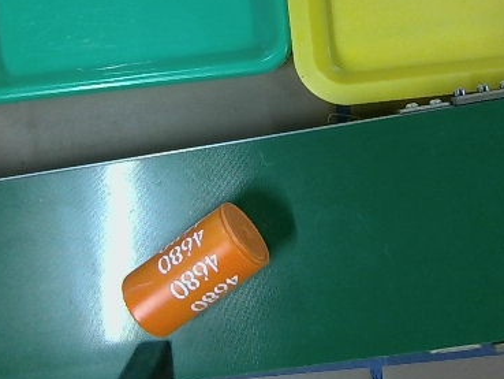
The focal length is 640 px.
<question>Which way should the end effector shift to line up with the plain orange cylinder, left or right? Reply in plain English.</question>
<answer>With the gripper as reference, the plain orange cylinder sits to the left.</answer>
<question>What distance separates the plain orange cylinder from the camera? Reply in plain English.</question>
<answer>The camera is separated from the plain orange cylinder by 379mm.</answer>
